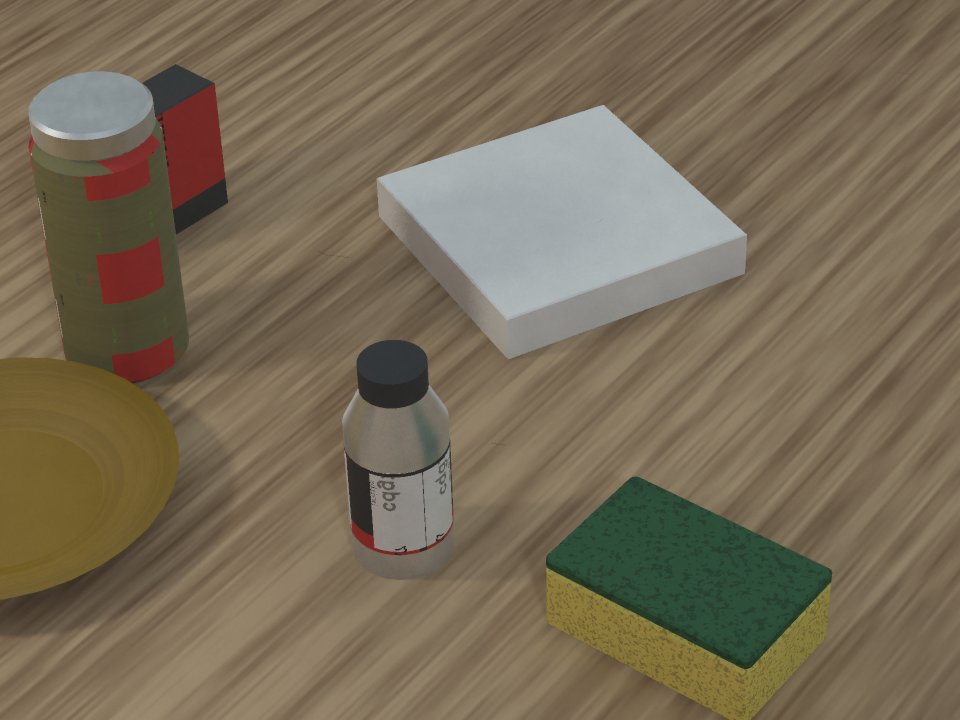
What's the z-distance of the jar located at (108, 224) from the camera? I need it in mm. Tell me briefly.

Maybe 1085 millimetres.

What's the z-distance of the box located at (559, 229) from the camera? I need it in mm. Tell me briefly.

Maybe 1198 millimetres.

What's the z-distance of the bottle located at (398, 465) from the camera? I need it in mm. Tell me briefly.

Maybe 998 millimetres.

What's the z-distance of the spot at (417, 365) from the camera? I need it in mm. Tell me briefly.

Maybe 990 millimetres.

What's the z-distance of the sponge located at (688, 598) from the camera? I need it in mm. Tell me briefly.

Maybe 970 millimetres.

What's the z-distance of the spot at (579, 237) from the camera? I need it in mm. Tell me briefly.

Maybe 1193 millimetres.

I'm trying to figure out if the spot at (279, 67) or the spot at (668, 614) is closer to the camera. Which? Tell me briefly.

the spot at (668, 614)

